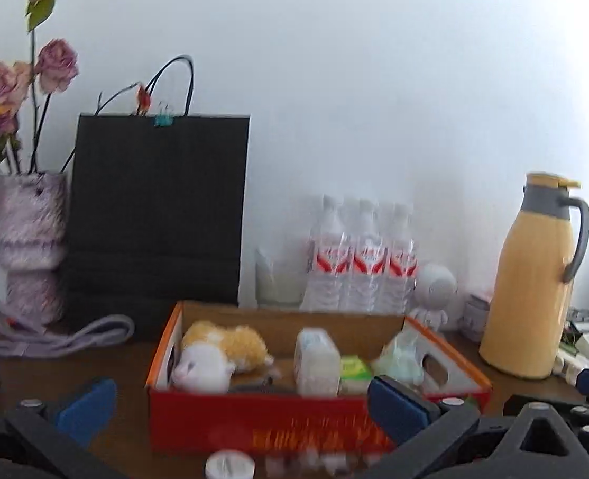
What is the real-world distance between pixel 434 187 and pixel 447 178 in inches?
1.34

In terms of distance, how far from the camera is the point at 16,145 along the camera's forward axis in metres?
0.449

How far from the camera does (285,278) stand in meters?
0.635

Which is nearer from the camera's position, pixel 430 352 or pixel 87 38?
pixel 430 352

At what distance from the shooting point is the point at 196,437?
29.5 cm

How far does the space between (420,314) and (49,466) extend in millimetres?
678

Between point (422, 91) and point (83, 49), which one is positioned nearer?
point (83, 49)

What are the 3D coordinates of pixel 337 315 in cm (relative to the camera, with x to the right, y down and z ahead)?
(6.0, 10.4, 53.7)

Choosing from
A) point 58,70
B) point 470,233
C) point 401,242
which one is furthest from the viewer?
point 470,233

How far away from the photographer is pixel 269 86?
0.624m

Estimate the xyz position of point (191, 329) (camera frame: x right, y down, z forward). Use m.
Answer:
(-0.122, 0.107, 0.453)

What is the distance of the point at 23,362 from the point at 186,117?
1.299 ft

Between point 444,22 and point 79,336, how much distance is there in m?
0.834

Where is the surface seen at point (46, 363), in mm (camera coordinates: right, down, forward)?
(-310, 152, 407)

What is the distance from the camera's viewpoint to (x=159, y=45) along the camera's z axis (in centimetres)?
58.3

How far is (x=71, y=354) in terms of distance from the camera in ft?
1.465

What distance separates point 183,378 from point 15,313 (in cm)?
29.5

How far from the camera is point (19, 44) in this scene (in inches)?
20.76

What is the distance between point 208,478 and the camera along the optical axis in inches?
10.68

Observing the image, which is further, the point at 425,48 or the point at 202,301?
the point at 425,48

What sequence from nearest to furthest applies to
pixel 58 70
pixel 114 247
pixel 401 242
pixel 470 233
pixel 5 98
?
1. pixel 5 98
2. pixel 58 70
3. pixel 114 247
4. pixel 401 242
5. pixel 470 233

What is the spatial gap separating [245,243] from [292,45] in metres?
0.352

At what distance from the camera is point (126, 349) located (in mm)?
493
